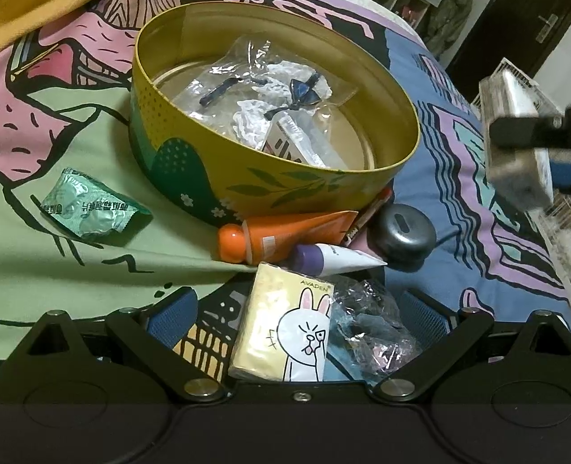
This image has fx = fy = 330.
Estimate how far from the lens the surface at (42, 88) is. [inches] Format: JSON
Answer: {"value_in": 9.1}
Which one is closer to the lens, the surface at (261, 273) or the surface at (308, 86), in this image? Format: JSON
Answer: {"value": "surface at (261, 273)"}
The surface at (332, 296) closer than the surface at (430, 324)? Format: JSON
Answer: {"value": false}
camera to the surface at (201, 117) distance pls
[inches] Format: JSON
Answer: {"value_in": 11.6}
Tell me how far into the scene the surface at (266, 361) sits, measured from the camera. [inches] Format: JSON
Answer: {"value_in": 7.1}
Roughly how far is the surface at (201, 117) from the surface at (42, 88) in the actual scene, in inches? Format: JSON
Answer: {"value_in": 6.6}
